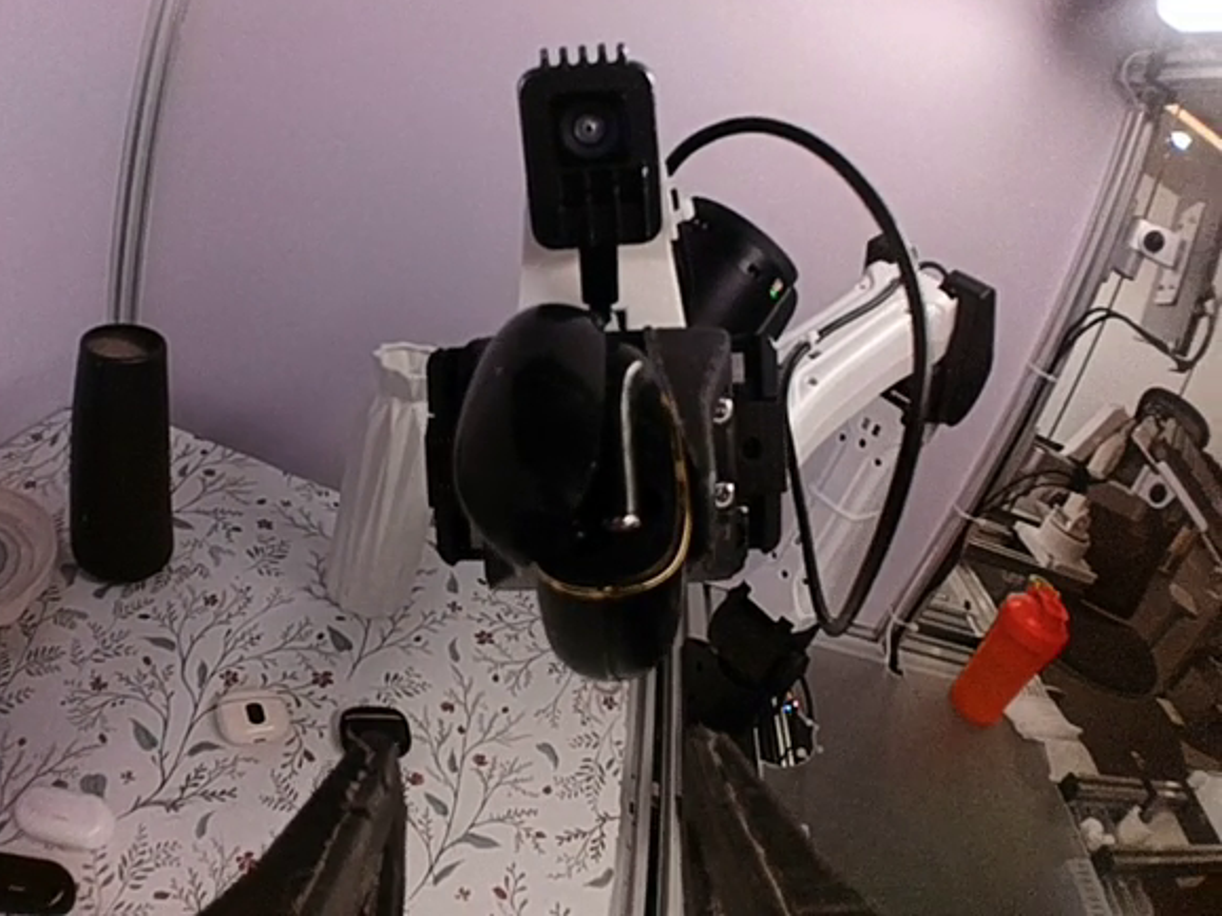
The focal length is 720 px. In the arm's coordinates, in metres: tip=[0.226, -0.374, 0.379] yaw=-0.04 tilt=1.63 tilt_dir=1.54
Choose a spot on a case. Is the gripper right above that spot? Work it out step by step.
Case: at (573, 456)
Going straight down, the gripper lands: below the image
Gap right in the image ≈ -0.009 m
Gap up in the image ≈ 0.013 m
Image right, in the arm's axes = (cos(yaw), sin(yaw)) = (cos(-0.04), sin(-0.04)) = (0.999, -0.040)
Image up, in the arm's axes = (-sin(yaw), cos(yaw)) = (0.040, 0.999)
Move = gap right * image right + gap up * image up = -0.009 * (0.999, -0.040) + 0.013 * (0.040, 0.999) = (-0.008, 0.013) m
Target = tip + move = (0.226, -0.374) + (-0.008, 0.013) = (0.218, -0.361) m
Length of the move = sqrt((-0.008)^2 + 0.013^2) = 0.015 m
Lined up (within 0.02 m)? 0.015 < 0.02, so yes
